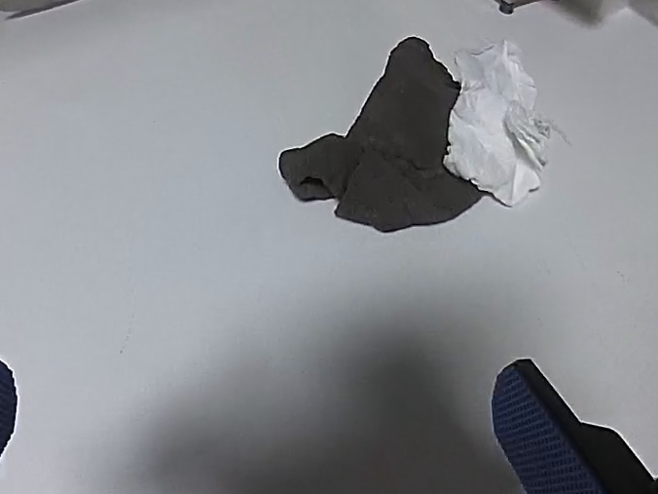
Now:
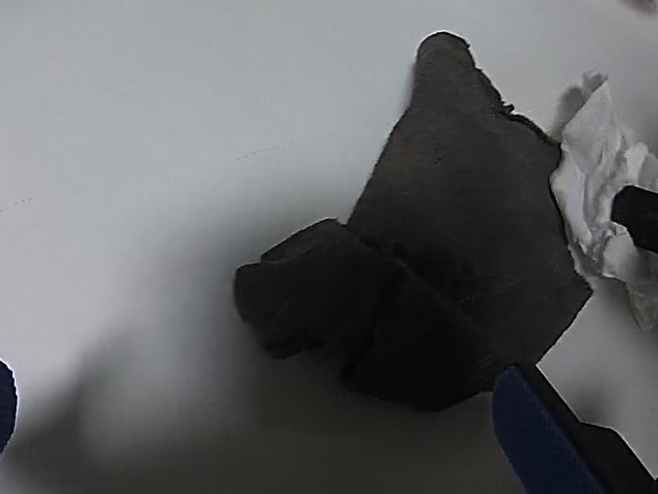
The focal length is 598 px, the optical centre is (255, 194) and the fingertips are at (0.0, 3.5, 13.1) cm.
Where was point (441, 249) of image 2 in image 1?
[396, 149]
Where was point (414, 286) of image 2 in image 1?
[374, 159]
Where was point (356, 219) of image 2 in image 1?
[349, 134]
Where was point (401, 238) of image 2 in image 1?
[373, 141]
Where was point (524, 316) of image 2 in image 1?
[442, 191]
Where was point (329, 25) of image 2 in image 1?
[346, 37]
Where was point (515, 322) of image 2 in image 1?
[437, 193]
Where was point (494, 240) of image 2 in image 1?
[427, 147]
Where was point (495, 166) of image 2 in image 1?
[434, 109]
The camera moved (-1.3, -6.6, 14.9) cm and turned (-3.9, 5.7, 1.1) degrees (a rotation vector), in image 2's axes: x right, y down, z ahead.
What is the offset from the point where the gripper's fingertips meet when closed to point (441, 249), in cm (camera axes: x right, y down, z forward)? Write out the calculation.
Match in image 1: (396, 149)
Lens distortion: small
With the camera's turn undone = (396, 149) rotated by (3.9, -5.7, -1.1) degrees = (334, 107)
Parallax in y = 107 - 249 = -142 px
Pixels from centre = 107 - 194 = -87 px
Depth = (focal length · move down - pixels from centre · move ahead) / parallax = (598 · (-6.6) - (-87) · 14.9) / (-142) = (-3946.8 - (-1296.3)) / (-142) = -2650.5 / (-142) = 18.7 cm
Right of the camera ≈ 6.0 cm
Down from the camera ≈ 1.8 cm
Offset = (right, down, depth) - fingertips = (6.0, 1.8, 18.7) - (0.0, 3.5, 13.1) = (6.0, -1.7, 5.6) cm
Would closing now pinch that exact spot? no
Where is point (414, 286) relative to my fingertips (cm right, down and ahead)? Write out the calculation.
Match in image 1: (374, 159)
Lens distortion: small
With the camera's turn undone = (374, 159) rotated by (3.9, -5.7, -1.1) degrees = (313, 117)
Parallax in y = 117 - 286 = -169 px
Pixels from centre = 117 - 194 = -77 px
Depth = (focal length · move down - pixels from centre · move ahead) / parallax = (598 · (-6.6) - (-77) · 14.9) / (-169) = (-3946.8 - (-1147.3)) / (-169) = -2799.5 / (-169) = 16.6 cm
Right of the camera ≈ 4.6 cm
Down from the camera ≈ 2.6 cm
Offset = (right, down, depth) - fingertips = (4.6, 2.6, 16.6) - (0.0, 3.5, 13.1) = (4.6, -0.9, 3.5) cm
Would closing now pinch that exact spot? no
